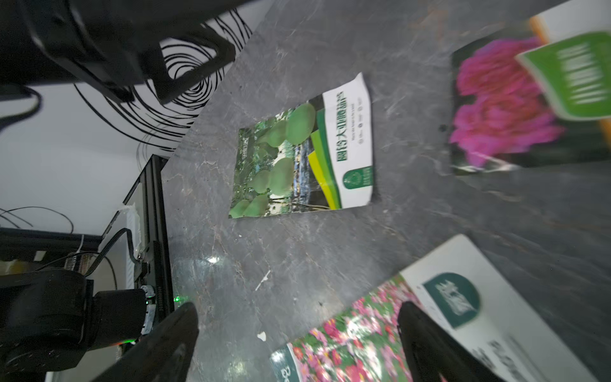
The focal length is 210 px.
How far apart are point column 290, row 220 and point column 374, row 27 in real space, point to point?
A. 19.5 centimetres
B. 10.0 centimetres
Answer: A. 19.5 centimetres
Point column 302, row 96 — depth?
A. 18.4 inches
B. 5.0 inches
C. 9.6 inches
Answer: C. 9.6 inches
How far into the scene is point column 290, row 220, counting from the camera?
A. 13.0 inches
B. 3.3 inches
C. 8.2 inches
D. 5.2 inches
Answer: C. 8.2 inches
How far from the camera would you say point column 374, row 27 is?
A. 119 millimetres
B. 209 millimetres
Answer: B. 209 millimetres
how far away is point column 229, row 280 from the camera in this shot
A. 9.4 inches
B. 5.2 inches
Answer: A. 9.4 inches
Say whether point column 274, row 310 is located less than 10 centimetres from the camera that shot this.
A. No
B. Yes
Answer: A. No
